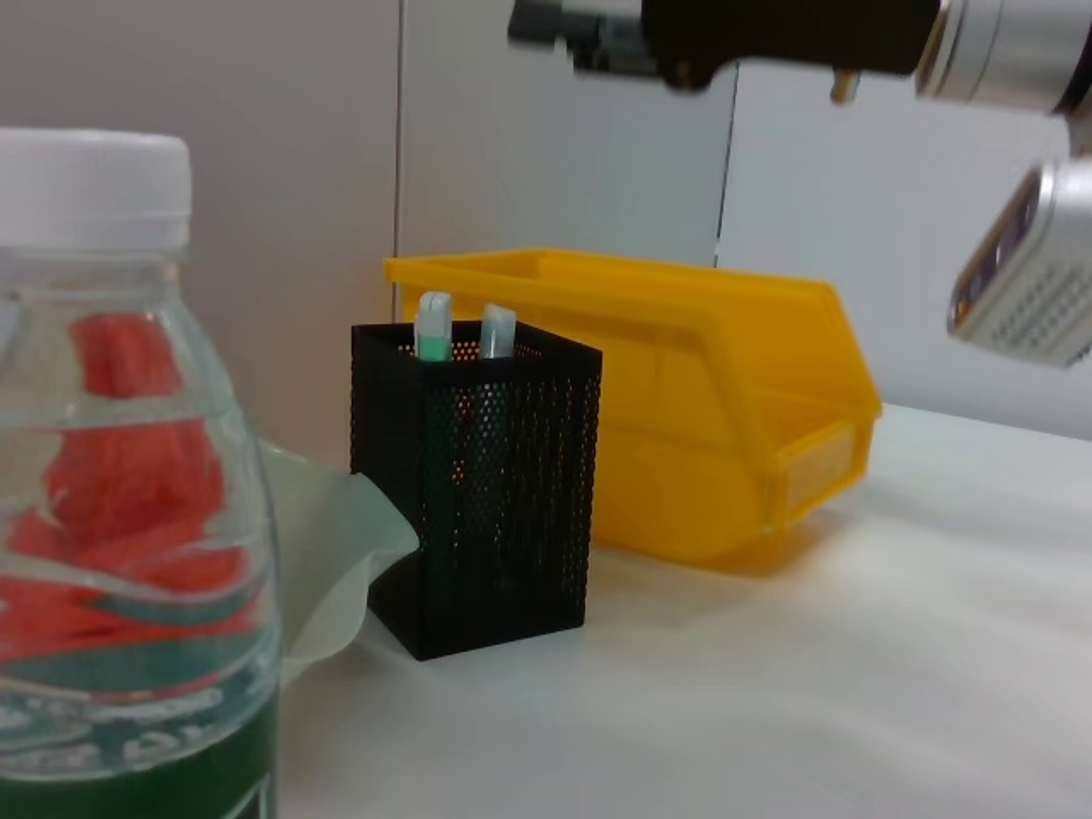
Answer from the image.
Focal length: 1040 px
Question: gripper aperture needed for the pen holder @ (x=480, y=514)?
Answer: Around 7.9 centimeters

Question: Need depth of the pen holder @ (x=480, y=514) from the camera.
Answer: Around 36.6 centimeters

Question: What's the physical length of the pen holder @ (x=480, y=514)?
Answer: Around 13.2 centimeters

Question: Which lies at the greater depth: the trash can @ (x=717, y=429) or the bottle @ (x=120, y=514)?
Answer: The trash can

